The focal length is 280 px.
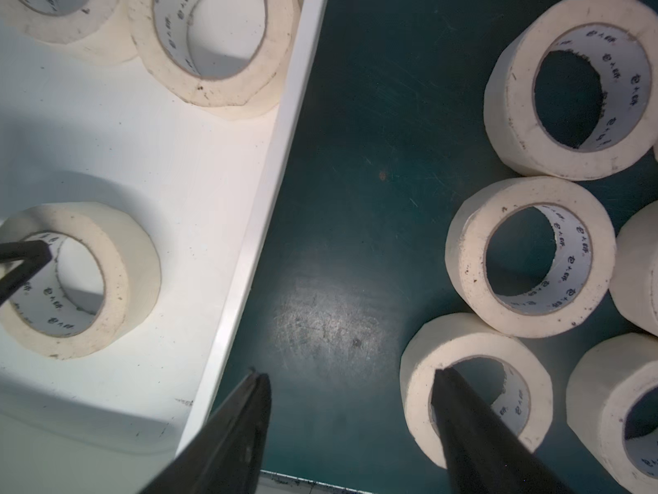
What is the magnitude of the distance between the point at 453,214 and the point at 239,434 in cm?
22.2

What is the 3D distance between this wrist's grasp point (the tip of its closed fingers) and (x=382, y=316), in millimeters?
164

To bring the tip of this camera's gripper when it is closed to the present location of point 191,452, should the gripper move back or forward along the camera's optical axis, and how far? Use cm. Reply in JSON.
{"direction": "back", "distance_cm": 3.2}

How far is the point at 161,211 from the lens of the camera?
0.251 metres

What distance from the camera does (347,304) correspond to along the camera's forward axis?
255 millimetres

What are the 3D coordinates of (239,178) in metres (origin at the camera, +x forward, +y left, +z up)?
(0.243, 0.077, 0.056)

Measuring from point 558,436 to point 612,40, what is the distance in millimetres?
319

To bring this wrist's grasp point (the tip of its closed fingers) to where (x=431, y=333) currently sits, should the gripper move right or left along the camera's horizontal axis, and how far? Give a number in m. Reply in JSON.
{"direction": "right", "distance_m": 0.083}

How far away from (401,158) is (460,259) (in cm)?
9.3

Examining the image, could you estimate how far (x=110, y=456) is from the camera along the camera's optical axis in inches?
10.25

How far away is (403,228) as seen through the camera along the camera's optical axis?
24.2 cm

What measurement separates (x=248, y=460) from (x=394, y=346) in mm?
195

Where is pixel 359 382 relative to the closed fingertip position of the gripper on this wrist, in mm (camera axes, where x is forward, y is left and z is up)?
(169, -24, -71)

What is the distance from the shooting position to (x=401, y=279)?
0.248 m

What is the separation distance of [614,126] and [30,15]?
1.421 ft

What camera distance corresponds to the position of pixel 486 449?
6.3cm

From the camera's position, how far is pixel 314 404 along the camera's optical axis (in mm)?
271

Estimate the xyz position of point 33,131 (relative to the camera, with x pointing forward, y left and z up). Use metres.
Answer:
(0.249, 0.253, 0.092)

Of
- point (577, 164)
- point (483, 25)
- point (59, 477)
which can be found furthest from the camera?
point (59, 477)

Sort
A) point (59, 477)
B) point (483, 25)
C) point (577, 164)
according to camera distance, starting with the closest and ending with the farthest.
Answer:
point (577, 164) → point (483, 25) → point (59, 477)

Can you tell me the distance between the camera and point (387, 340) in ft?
0.844

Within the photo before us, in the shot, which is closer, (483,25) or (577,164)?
(577,164)

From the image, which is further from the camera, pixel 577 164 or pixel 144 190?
pixel 144 190

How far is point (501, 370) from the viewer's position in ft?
0.833

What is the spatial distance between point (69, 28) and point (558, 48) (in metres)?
0.367

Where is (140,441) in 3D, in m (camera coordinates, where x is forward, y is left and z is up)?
(0.273, 0.176, -0.170)

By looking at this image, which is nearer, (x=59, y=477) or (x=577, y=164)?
(x=577, y=164)
